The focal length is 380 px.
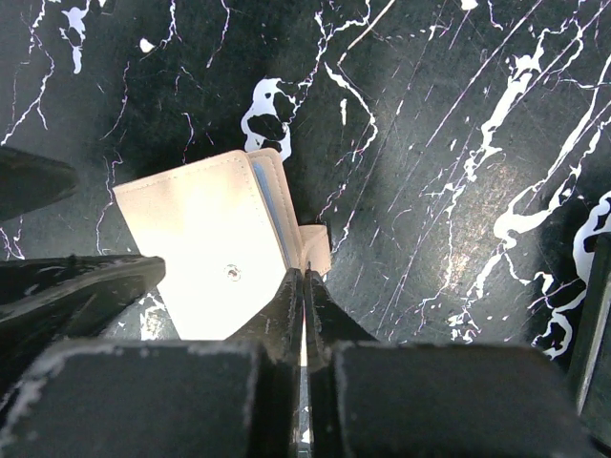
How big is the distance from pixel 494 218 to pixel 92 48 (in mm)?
200

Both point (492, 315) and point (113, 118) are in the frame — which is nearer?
point (113, 118)

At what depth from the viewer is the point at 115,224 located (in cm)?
19.3

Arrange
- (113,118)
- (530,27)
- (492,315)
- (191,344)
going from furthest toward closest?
(492,315) → (113,118) → (530,27) → (191,344)

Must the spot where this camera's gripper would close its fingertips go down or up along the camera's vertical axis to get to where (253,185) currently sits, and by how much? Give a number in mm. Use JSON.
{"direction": "up", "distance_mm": 38}

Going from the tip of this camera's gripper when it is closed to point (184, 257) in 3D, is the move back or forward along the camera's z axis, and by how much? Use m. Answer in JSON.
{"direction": "forward", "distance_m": 0.023}

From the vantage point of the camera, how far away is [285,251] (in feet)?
0.55

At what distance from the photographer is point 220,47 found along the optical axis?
160 millimetres

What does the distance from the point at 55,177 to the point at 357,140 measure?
13.0cm

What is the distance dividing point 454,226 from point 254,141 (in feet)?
0.34

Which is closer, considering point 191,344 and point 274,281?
point 191,344

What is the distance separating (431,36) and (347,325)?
12.9cm

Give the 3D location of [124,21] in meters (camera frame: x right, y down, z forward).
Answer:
(-0.079, -0.090, 0.158)

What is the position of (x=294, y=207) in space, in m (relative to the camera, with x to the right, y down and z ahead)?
(-0.007, -0.013, 0.184)

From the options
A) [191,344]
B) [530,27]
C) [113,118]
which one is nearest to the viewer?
[191,344]

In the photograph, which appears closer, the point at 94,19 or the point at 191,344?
the point at 191,344

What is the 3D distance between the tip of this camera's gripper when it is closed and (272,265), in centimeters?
2.2

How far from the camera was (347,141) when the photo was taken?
6.74 inches

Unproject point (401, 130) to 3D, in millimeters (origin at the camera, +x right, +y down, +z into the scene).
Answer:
(41, -46, 168)

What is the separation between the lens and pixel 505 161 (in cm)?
17.0

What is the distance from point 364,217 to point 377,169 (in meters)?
0.02

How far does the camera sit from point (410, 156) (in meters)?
0.17

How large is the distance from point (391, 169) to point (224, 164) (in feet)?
0.25

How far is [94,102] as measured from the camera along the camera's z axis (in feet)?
0.56

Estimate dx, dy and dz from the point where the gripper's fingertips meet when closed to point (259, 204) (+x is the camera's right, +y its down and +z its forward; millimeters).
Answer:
(-19, -31, 3)

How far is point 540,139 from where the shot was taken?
166mm

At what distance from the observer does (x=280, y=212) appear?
167mm
